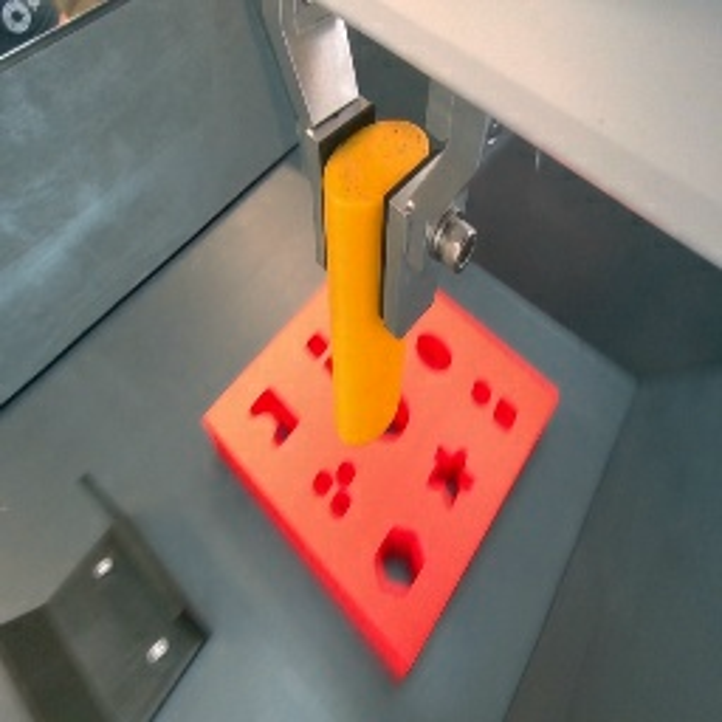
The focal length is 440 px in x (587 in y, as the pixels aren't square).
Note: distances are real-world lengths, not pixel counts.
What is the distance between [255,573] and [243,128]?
16.90 inches

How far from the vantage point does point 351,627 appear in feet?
1.20

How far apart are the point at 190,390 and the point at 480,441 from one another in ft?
0.96

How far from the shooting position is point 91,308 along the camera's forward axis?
0.49 metres

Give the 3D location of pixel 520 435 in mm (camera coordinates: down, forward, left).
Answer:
(49, 385, -147)

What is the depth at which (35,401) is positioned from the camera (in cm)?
45.0

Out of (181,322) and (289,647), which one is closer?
(289,647)

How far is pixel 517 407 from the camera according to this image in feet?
1.30

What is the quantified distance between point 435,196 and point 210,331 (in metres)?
0.42

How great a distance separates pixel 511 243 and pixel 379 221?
0.41 meters

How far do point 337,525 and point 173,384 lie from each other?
22.3 cm

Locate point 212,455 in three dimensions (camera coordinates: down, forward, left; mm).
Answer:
(69, 428, 136)

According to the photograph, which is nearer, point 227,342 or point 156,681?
point 156,681

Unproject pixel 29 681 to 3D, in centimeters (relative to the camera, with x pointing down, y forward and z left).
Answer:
(17.5, 31.8, 23.5)

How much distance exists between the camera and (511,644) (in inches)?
14.17

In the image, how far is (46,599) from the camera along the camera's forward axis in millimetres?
370

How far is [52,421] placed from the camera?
1.447 ft

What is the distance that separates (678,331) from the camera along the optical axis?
16.37 inches

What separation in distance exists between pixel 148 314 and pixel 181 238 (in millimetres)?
87

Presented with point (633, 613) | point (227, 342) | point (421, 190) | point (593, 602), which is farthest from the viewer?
point (227, 342)

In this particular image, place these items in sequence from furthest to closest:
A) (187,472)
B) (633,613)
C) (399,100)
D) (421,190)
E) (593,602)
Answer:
1. (399,100)
2. (187,472)
3. (593,602)
4. (633,613)
5. (421,190)

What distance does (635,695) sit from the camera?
0.946 feet

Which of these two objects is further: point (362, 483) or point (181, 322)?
point (181, 322)
